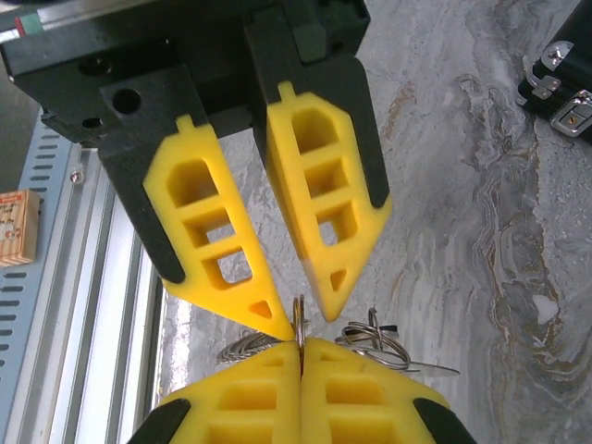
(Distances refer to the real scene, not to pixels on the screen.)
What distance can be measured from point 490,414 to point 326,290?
22.5 centimetres

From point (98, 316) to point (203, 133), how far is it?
24.9 cm

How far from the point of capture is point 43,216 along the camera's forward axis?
0.997 feet

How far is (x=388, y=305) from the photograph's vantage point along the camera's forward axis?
0.274 metres

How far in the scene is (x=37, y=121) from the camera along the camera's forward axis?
339 millimetres

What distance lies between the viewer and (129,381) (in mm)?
259

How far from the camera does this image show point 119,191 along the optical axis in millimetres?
83

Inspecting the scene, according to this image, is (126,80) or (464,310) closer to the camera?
(126,80)

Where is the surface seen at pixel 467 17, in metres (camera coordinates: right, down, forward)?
(0.180, -0.217, 0.378)

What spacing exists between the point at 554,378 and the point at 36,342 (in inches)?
14.92

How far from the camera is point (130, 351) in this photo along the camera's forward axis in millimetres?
266

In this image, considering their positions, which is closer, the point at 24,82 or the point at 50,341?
the point at 24,82

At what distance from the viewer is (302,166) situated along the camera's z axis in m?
0.091

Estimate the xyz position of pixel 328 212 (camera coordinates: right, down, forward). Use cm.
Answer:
(0.9, -0.3, 9.8)

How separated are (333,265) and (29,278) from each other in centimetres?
29.4

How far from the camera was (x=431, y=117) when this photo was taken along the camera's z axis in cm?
33.4

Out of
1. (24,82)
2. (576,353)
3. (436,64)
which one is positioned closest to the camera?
(24,82)

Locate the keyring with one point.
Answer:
(299, 319)
